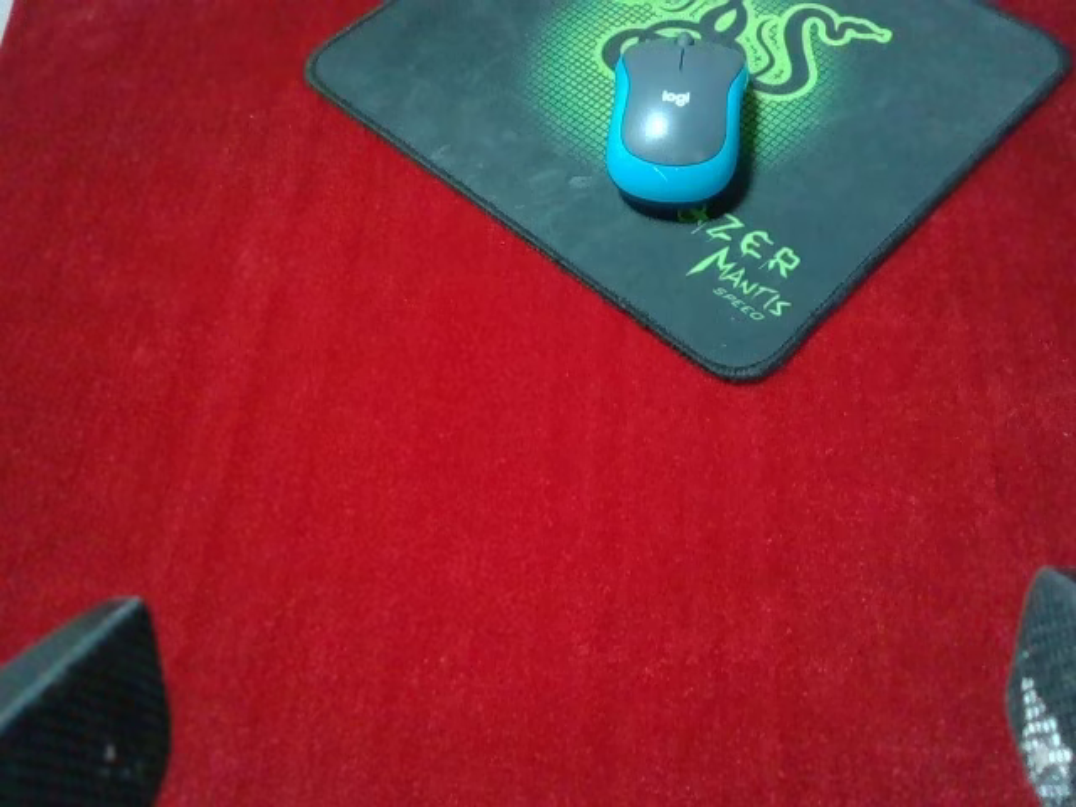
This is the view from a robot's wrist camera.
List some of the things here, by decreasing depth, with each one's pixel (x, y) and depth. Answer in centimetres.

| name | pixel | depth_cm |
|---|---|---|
| black mouse pad | [863, 115] | 46.1 |
| blue computer mouse | [673, 138] | 41.6 |

